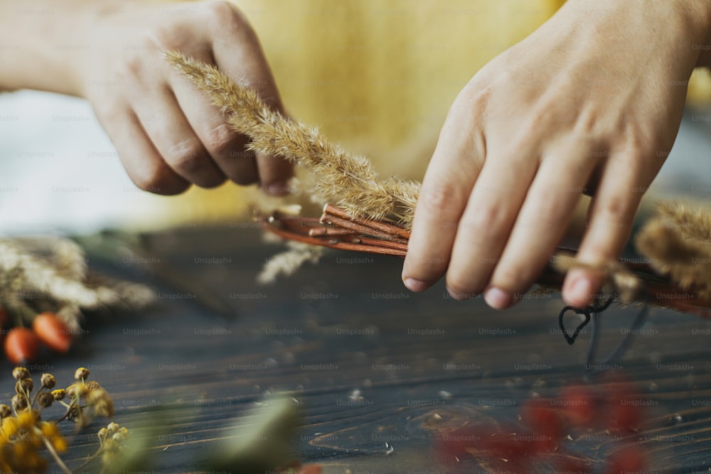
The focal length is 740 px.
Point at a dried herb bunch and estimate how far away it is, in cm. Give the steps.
Position in the image: (304, 149)
Endpoints: (166, 55), (411, 222)
Apparent size = sqrt((411 - 166)^2 + (222 - 55)^2) = 297 px
Physical size: about 11.5 cm
Distance from the camera = focal length * physical size / apparent size = 740 * 11.5 / 297 = 28.7 cm
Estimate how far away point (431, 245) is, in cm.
25.9
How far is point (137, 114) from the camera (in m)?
0.332
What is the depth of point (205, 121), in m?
0.316
